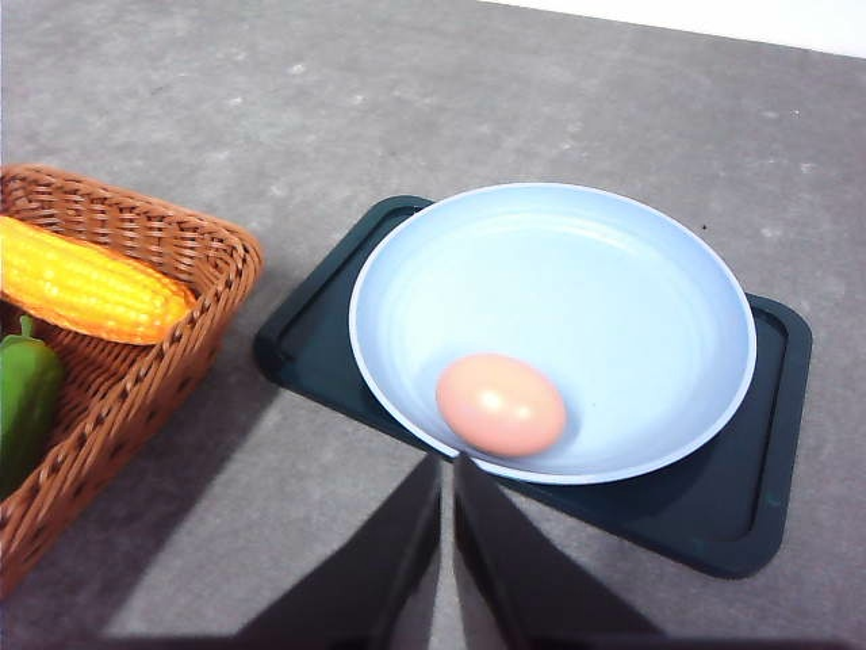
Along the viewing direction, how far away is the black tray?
Looking through the camera, the black tray is about 10.3 inches away.
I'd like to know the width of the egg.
To fit around the egg, the fingers should spread 2.2 inches.
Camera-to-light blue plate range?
The camera is separated from the light blue plate by 13.7 inches.
